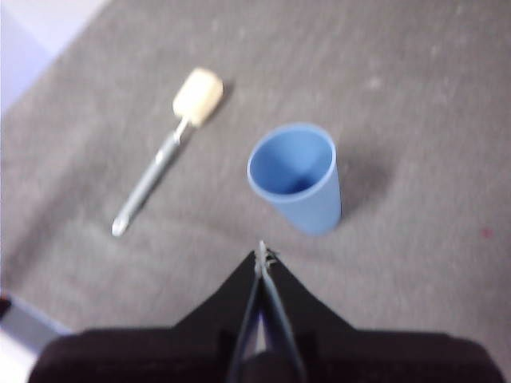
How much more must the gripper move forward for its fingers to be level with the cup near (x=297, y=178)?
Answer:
Estimated 252 millimeters.
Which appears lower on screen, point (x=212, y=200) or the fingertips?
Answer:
The fingertips are lower in the shot.
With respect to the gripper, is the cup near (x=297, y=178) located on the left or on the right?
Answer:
Right, that's it.
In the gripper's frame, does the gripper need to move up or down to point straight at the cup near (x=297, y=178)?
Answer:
It's down.
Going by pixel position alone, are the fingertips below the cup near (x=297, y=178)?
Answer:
Yes.
